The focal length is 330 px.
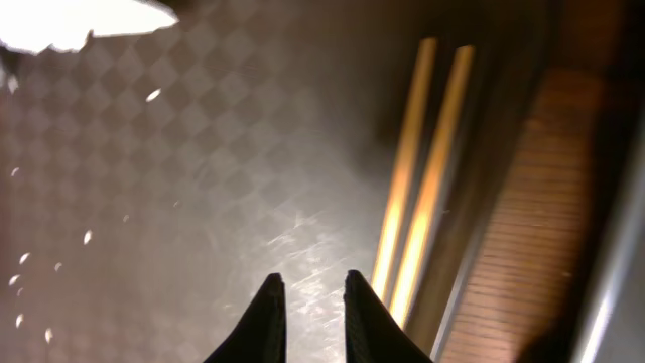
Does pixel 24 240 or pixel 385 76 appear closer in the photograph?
pixel 385 76

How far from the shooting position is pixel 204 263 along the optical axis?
0.167m

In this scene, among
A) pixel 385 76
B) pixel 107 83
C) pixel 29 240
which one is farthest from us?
pixel 29 240

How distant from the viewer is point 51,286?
191mm

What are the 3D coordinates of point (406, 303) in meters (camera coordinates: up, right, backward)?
(-0.057, 0.040, -0.150)

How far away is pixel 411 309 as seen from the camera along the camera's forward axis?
0.150 metres

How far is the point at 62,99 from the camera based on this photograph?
0.530 ft

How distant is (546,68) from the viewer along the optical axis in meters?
0.119

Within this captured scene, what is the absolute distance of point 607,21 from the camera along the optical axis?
11.3 cm

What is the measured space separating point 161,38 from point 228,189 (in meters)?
0.073

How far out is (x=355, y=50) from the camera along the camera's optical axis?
131mm

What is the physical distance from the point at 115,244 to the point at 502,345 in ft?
0.653

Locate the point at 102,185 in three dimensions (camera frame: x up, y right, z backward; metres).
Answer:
(-0.003, -0.113, -0.169)

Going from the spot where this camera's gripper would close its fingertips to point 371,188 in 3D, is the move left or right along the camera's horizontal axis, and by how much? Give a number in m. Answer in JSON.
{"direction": "right", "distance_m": 0.023}

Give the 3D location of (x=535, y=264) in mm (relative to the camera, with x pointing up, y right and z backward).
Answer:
(-35, 91, -136)

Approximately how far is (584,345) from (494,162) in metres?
0.085

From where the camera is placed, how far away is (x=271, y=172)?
0.489 ft

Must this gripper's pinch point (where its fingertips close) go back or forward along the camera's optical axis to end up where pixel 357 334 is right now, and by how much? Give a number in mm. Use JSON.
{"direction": "back", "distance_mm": 22}

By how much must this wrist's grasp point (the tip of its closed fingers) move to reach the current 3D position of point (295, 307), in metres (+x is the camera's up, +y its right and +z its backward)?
(-0.028, -0.012, -0.067)

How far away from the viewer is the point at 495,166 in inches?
5.12

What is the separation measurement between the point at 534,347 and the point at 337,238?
0.100m

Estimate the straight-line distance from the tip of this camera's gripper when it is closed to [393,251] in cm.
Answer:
6.1

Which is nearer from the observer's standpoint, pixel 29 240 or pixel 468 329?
pixel 468 329

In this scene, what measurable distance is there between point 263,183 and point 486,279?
0.352 feet

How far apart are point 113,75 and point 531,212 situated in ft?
0.640

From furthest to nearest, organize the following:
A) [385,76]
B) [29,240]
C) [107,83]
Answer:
[29,240] → [107,83] → [385,76]

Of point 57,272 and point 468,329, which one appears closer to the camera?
point 468,329
